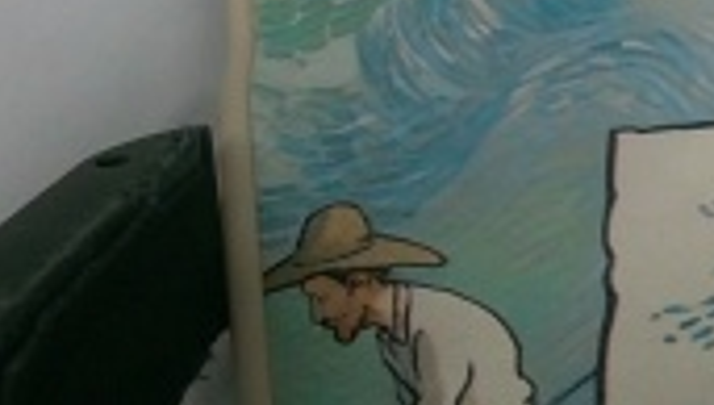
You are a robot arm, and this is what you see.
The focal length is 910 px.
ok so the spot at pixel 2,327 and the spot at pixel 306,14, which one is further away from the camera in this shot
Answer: the spot at pixel 306,14
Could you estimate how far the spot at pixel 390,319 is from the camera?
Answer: 0.085 metres
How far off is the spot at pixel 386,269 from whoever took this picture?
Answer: 0.085 metres
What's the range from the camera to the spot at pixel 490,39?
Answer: 0.085 metres
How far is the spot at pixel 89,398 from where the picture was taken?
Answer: 0.074 metres
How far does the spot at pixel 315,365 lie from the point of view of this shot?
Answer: 0.086 metres
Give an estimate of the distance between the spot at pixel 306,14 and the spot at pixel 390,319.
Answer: 0.031 metres
